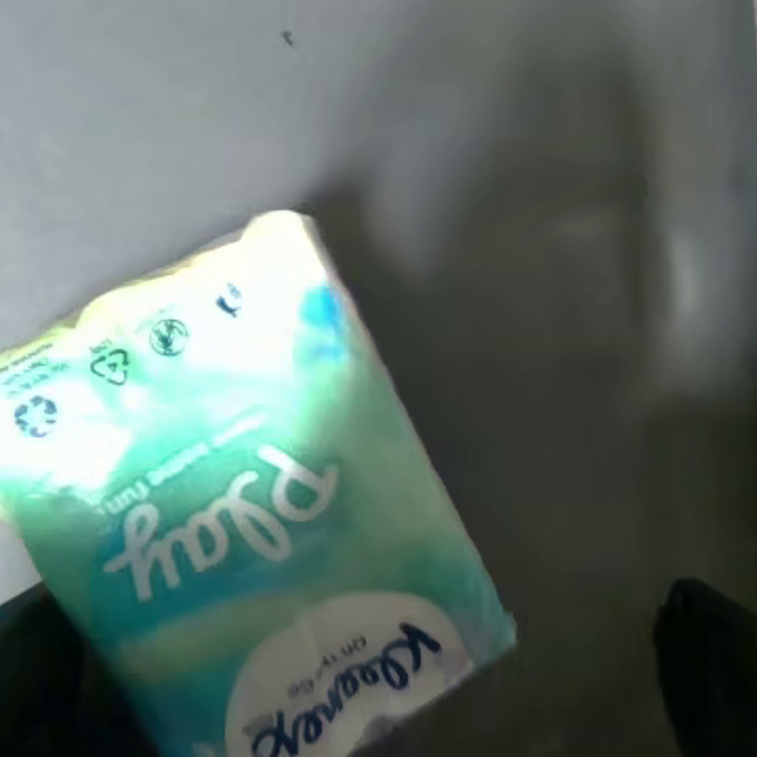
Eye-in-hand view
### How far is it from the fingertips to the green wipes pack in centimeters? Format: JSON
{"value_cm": 3.6}

